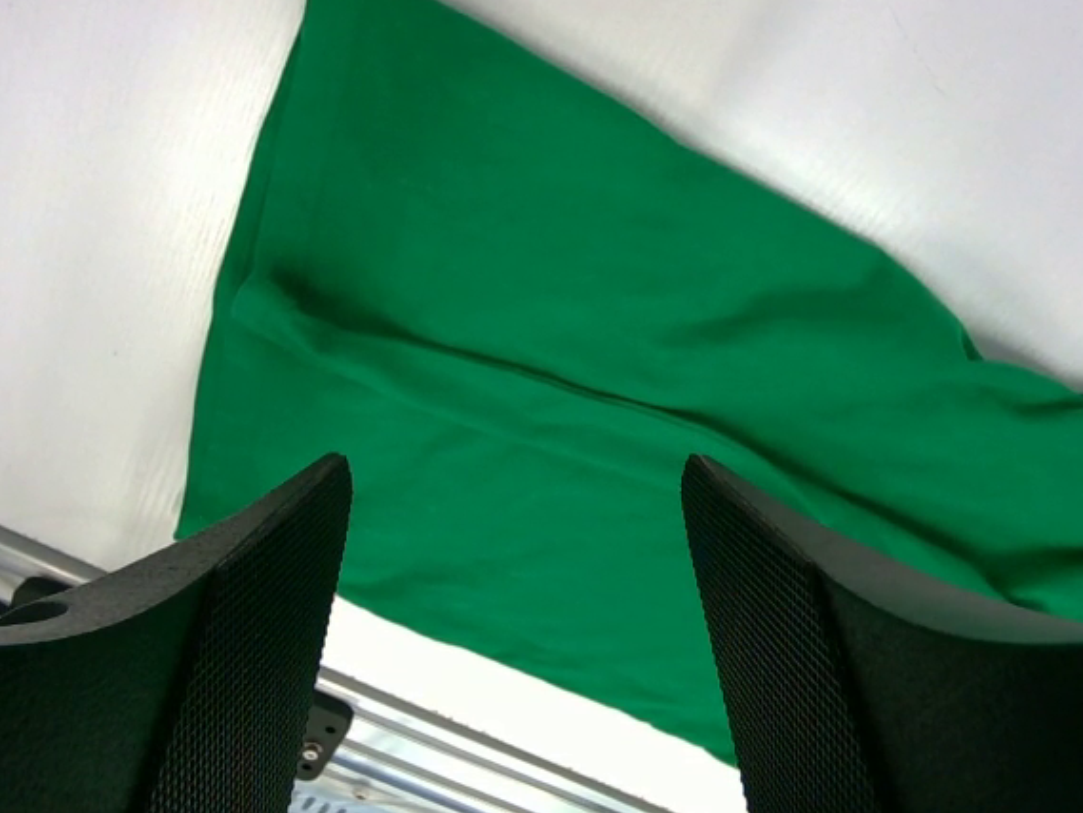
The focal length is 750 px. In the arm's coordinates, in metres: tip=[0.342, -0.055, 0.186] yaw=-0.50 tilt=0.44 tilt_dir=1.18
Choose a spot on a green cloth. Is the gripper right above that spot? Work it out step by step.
Green cloth: at (493, 292)
Going straight down, the gripper lands at: (539, 250)
Error right in the picture ≈ -0.019 m
Error up in the picture ≈ -0.018 m
Picture right, in the arm's axes = (cos(yaw), sin(yaw)) = (cos(-0.50), sin(-0.50)) = (0.878, -0.479)
Picture up, in the arm's axes = (-sin(yaw), cos(yaw)) = (0.479, 0.878)
Move = error right * picture right + error up * picture up = -0.019 * (0.878, -0.479) + (-0.018) * (0.479, 0.878) = (-0.025, -0.007) m
Target = tip + move = (0.342, -0.055) + (-0.025, -0.007) = (0.317, -0.062) m
Length of the move = sqrt((-0.025)^2 + (-0.007)^2) = 0.026 m
Lined up (within 0.02 m)? 0.026 >= 0.02, so no
